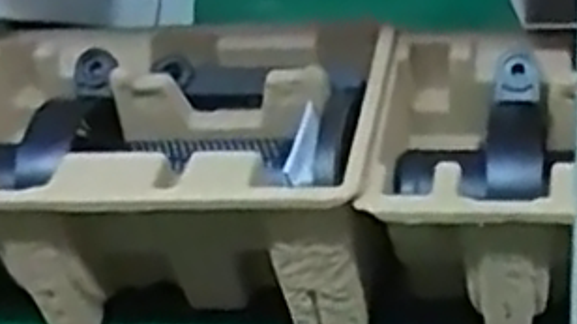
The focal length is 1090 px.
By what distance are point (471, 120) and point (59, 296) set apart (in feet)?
0.731

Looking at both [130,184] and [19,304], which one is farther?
[19,304]

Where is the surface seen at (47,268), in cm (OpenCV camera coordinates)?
(-11.3, 5.0, 53.6)

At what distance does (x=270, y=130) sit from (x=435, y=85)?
8.8cm

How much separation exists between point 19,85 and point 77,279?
0.408 feet

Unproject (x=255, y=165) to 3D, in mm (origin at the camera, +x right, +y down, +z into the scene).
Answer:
(-14, 2, 488)

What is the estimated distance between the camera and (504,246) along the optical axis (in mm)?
466

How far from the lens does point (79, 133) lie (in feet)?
1.817

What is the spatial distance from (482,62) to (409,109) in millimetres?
50

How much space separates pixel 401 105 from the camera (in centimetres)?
56.5

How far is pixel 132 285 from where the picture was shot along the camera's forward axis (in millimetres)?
591

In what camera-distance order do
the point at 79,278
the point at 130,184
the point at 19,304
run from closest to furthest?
the point at 130,184 < the point at 79,278 < the point at 19,304

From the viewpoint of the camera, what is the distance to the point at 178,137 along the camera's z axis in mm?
568

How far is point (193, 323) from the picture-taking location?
1.892 feet

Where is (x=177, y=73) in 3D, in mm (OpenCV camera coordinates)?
(-56, -45, 569)

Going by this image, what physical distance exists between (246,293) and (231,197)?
108 mm

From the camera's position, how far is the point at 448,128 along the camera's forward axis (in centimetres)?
56.9

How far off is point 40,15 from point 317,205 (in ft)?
0.803

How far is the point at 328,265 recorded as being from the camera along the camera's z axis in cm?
49.6

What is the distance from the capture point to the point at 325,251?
49.0cm

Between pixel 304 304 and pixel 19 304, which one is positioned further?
pixel 19 304

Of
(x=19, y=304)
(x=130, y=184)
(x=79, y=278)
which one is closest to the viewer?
(x=130, y=184)
